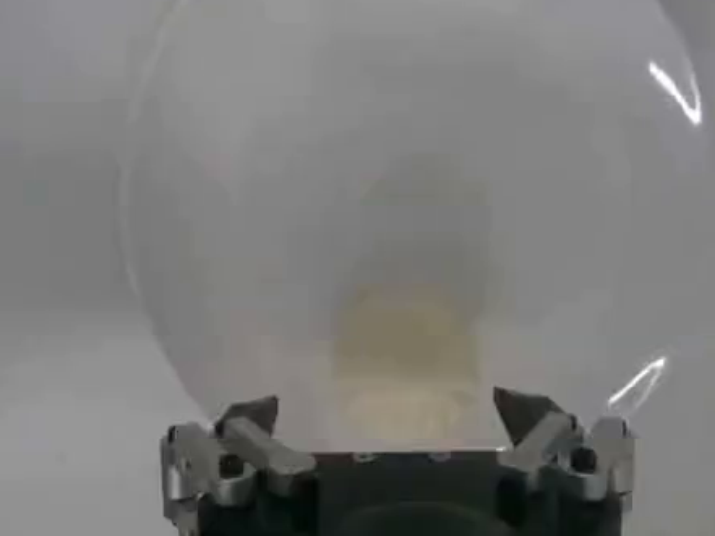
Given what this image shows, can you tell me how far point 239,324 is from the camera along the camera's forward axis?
25.9 centimetres

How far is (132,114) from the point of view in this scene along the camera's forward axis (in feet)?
0.762

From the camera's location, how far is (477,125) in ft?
0.917

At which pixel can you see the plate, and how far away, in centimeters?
[409, 167], 27.5 centimeters

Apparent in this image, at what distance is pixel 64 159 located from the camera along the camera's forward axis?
246mm

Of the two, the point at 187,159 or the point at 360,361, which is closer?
the point at 187,159

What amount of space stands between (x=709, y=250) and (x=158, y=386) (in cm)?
32.1

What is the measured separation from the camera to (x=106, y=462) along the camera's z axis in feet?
0.841

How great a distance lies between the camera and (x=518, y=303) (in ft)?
0.954

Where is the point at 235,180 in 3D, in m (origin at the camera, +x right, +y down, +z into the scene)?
(-0.059, -0.042, 0.256)

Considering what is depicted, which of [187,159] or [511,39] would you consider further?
[511,39]

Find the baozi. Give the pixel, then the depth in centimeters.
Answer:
[406,353], 28.0 centimeters

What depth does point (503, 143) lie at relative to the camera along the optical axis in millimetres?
283

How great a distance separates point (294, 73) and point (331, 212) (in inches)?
2.75

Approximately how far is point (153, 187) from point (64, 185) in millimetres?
44

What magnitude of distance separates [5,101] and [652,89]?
12.68 inches

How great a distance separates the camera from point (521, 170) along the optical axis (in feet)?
0.939

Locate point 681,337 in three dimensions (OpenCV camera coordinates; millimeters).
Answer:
(196, 42, 313)
